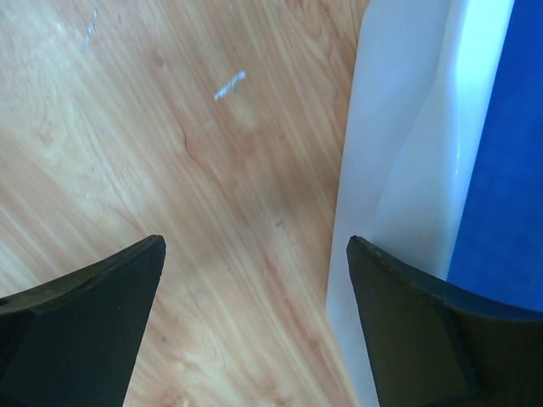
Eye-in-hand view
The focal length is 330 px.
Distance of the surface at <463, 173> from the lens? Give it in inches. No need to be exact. approx. 4 in
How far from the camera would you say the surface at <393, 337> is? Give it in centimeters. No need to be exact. approx. 10 cm
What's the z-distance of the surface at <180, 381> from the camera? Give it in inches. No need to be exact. approx. 11 in
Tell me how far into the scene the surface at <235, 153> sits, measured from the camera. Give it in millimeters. approx. 236 mm
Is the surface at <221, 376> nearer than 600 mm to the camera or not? yes
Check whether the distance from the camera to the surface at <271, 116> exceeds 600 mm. no
